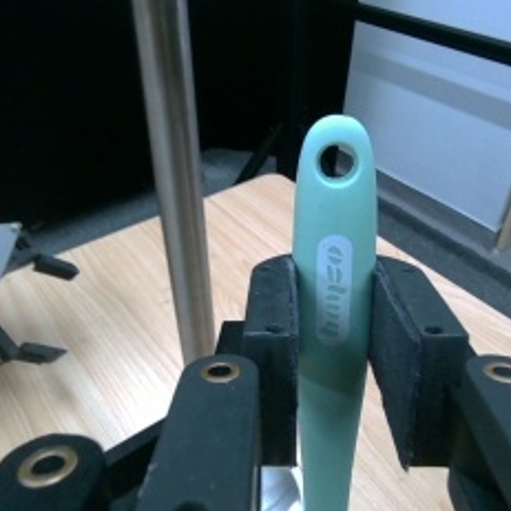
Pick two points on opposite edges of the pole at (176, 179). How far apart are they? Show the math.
True span ≈ 1.6 cm
Opposite edges: (156, 182), (200, 177)
Span in pixels = √((200 - 156)² + (182 - 177)²) = 44 px
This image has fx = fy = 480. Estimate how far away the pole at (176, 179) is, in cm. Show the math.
Depth = focal length × true span / span in pixels = 480 × 1.6 / 44 = 17.5 cm
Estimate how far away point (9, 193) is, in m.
1.429
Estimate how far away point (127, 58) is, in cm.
147.0
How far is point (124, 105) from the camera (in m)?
1.541
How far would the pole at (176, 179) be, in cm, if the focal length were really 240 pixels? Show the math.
Depth = focal length × true span / span in pixels = 240 × 1.6 / 44 = 8.7 cm
